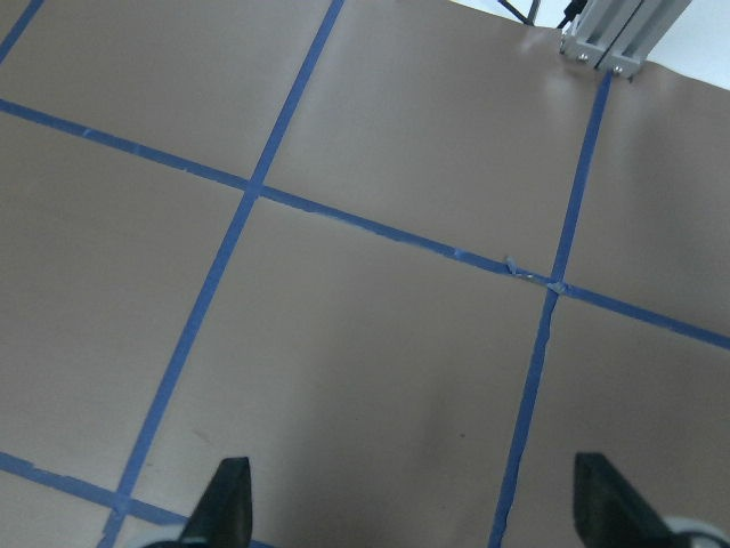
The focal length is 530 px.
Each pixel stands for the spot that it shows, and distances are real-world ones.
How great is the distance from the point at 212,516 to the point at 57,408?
30.3 cm

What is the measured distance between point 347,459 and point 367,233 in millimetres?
166

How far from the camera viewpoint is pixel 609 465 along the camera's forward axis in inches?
5.34

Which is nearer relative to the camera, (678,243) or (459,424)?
(459,424)

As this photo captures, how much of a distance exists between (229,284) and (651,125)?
37.9 cm

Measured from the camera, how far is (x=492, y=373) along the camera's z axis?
0.385 meters

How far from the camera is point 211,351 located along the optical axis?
37.6 centimetres

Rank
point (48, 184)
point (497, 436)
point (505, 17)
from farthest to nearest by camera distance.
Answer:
point (505, 17)
point (48, 184)
point (497, 436)

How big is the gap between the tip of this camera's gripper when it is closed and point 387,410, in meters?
0.215

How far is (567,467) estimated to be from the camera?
1.212ft

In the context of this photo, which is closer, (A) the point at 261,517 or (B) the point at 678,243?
(A) the point at 261,517

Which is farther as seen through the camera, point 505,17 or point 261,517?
point 505,17

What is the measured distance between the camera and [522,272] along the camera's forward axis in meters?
0.409

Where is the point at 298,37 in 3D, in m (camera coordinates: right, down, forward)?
(-0.060, -0.207, 0.458)

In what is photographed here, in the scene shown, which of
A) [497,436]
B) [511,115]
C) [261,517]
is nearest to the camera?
[261,517]

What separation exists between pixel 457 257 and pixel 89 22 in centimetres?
36.9

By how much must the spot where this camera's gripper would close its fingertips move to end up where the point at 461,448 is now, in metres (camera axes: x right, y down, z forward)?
(0.052, 0.062, 0.208)

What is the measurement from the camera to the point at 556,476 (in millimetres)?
367

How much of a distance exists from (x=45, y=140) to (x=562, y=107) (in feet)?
1.393

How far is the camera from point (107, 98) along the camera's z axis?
16.84 inches

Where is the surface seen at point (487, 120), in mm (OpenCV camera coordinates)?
(101, -131, 447)

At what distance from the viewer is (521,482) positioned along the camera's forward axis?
36.5 centimetres

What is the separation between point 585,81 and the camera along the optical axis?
0.465 metres

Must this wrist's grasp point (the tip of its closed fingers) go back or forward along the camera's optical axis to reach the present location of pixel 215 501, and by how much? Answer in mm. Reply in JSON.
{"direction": "back", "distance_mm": 41}

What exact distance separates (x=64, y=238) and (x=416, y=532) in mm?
327

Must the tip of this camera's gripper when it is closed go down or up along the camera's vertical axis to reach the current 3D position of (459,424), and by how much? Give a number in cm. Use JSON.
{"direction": "down", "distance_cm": 4.7}

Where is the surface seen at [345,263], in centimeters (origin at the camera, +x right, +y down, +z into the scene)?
(-1.7, -1.0, 40.1)
